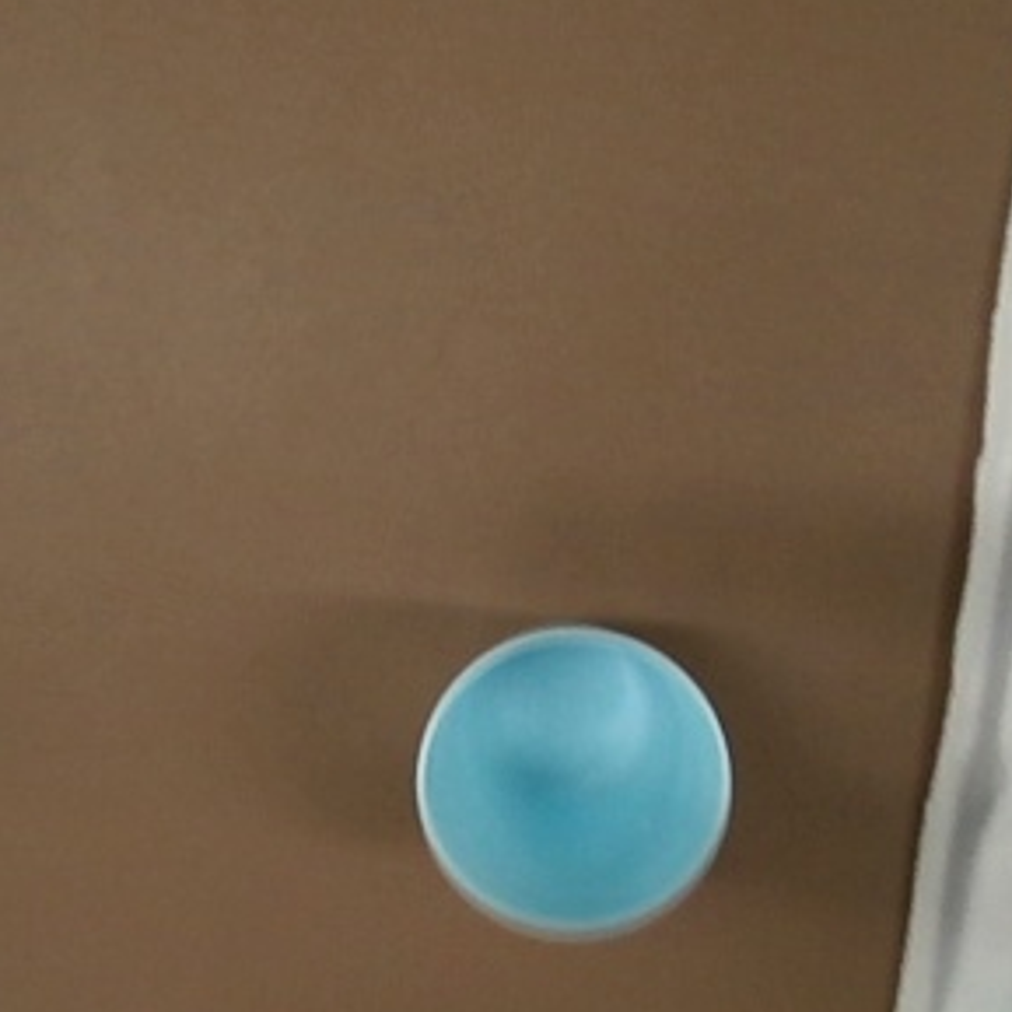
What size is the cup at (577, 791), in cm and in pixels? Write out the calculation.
True size ≈ 8.8 cm
Endpoints: (503, 642), (644, 924)
Apparent size = √((644 − 503)² + (924 − 642)²) = 315 px
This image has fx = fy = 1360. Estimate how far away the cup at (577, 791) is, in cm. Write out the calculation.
Distance from the camera = focal length × true size ÷ apparent size = 1360 × 8.8 ÷ 315 = 38.0 cm
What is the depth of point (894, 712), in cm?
40.9
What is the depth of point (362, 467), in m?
0.407
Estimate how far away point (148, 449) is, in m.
0.408
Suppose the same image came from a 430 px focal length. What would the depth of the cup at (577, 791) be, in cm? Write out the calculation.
Distance from the camera = focal length × true size ÷ apparent size = 430 × 8.8 ÷ 315 = 12.0 cm
